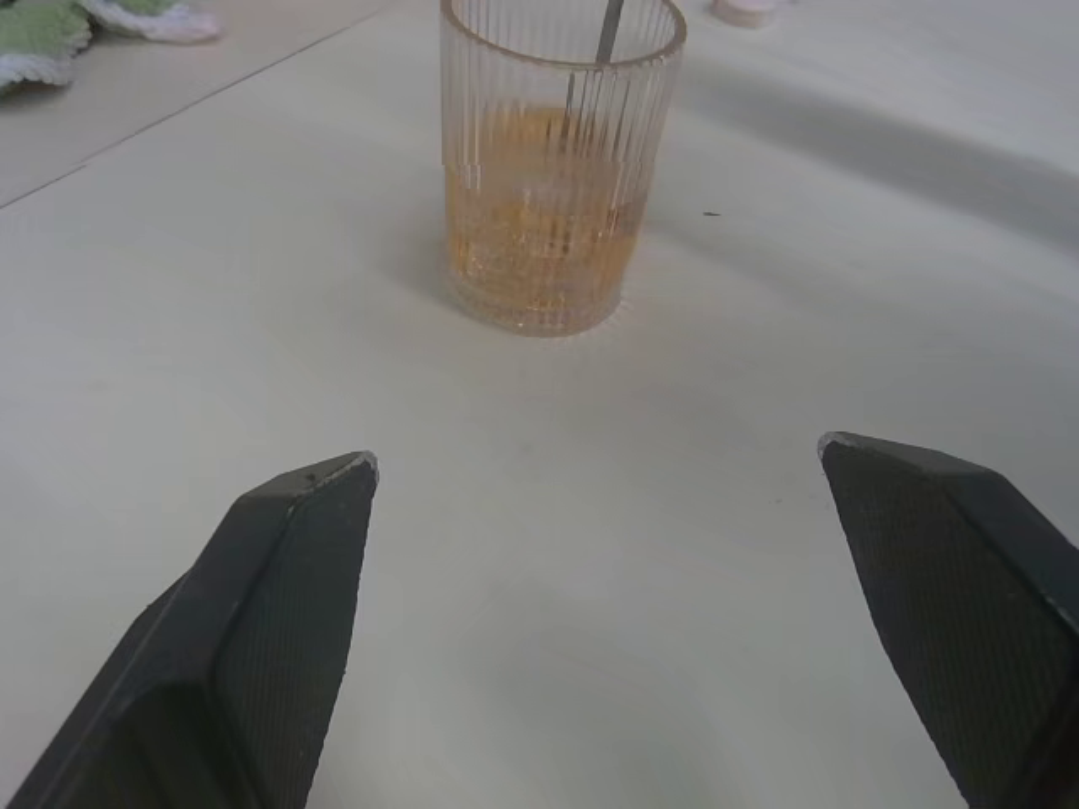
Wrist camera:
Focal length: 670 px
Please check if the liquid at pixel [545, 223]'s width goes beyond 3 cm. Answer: Yes
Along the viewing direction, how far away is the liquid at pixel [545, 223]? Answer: Around 20.2 cm
